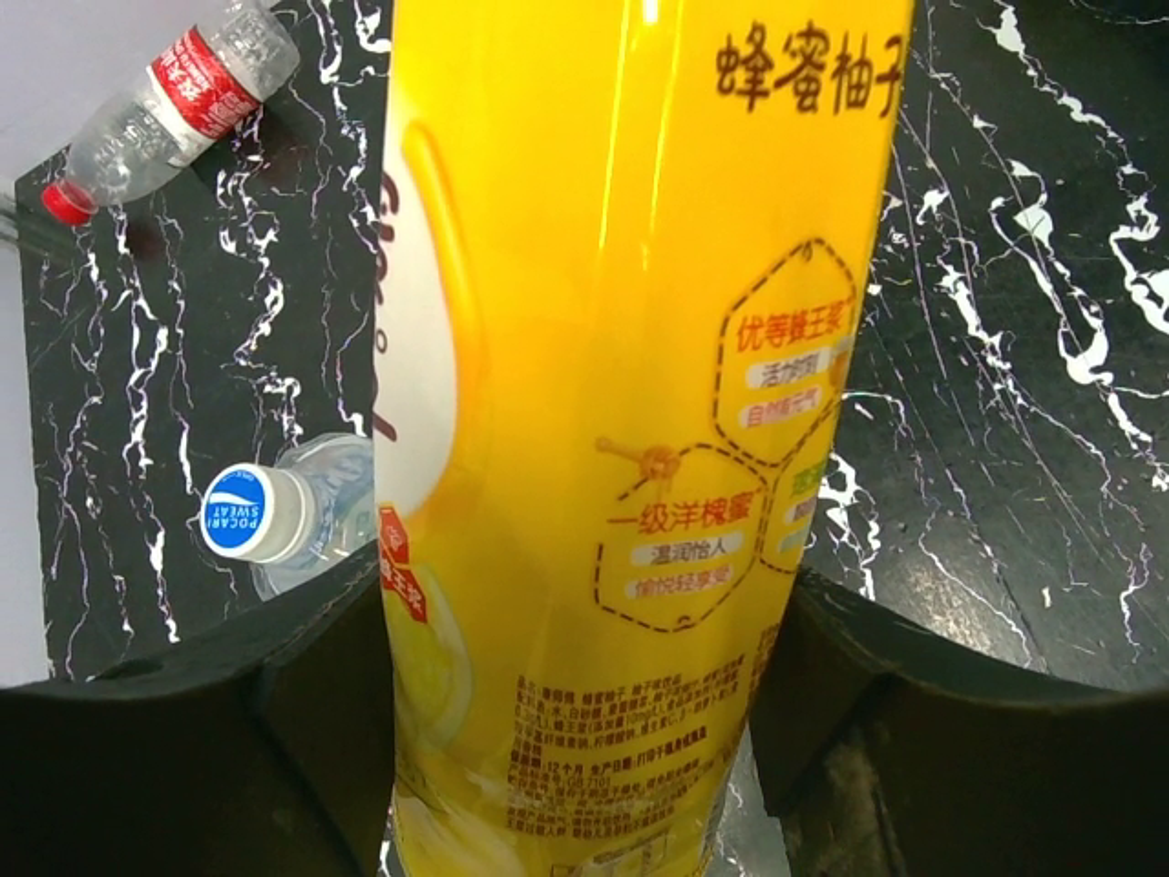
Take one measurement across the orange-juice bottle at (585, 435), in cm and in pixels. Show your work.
True span ≈ 5.4 cm
Endpoints: (376, 428), (831, 444)
Span in pixels = √((831 − 376)² + (444 − 428)²) = 455 px
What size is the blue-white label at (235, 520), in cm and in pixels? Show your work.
True span ≈ 2.3 cm
Endpoints: (235, 472), (235, 547)
Span in pixels = 547 − 472 = 75 px
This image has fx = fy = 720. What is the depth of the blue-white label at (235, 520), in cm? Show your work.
Depth = focal length × true span ÷ span in pixels = 720 × 2.3 ÷ 75 = 22.1 cm
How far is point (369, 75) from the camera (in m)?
0.52
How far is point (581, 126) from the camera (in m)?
0.06
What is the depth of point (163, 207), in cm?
56.8
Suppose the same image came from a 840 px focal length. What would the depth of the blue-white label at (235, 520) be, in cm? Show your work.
Depth = focal length × true span ÷ span in pixels = 840 × 2.3 ÷ 75 = 25.8 cm
